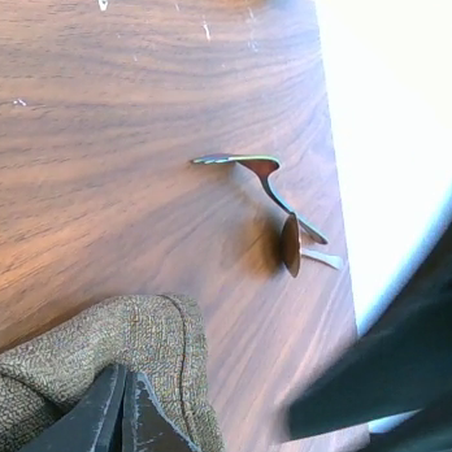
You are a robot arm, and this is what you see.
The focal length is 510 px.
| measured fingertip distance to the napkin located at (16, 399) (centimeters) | 4.4 |
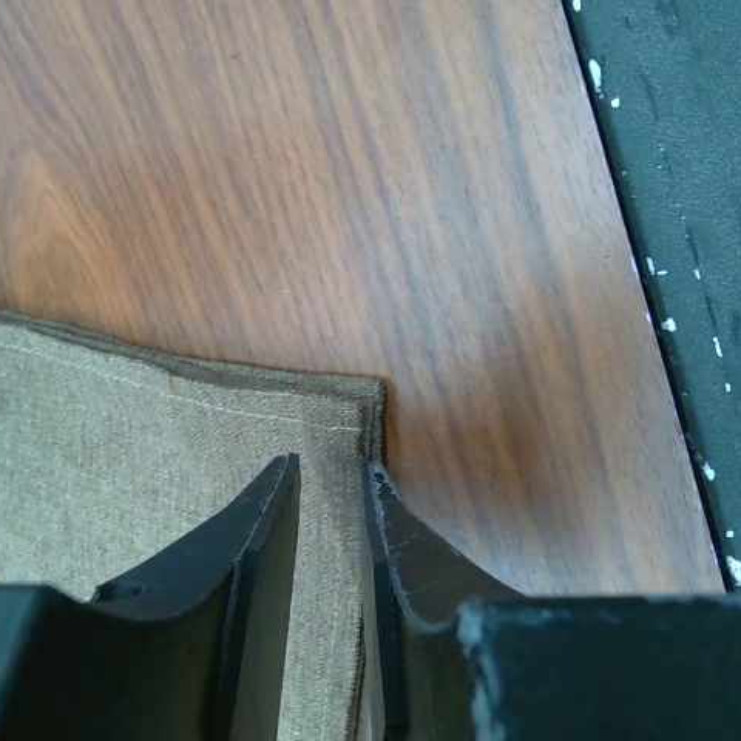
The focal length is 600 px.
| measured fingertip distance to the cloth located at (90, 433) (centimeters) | 10.0 |
